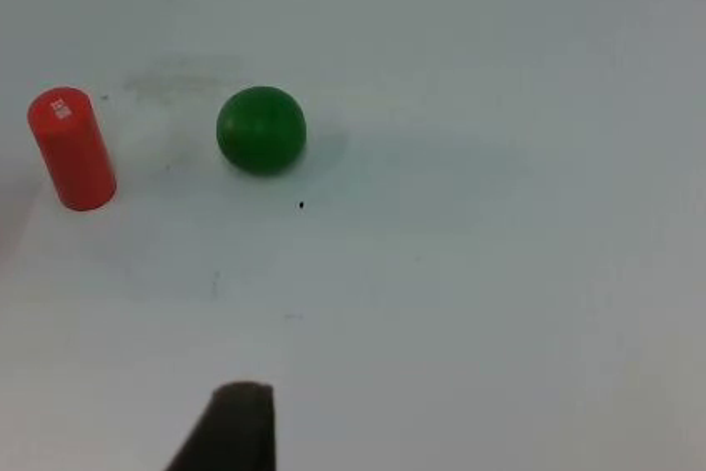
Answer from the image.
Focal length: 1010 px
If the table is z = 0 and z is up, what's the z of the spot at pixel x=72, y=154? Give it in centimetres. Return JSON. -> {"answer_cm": 4.1}
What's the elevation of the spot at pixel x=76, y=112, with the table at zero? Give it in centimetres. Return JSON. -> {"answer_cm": 5.9}
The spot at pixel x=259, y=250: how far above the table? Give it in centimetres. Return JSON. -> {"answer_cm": 0.0}
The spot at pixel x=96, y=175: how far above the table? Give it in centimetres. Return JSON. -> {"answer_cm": 2.1}
